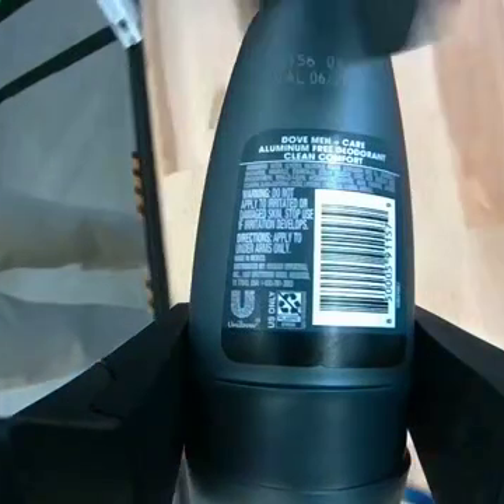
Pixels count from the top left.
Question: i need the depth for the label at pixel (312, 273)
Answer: 7.3 cm

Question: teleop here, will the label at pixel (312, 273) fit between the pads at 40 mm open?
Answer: Yes

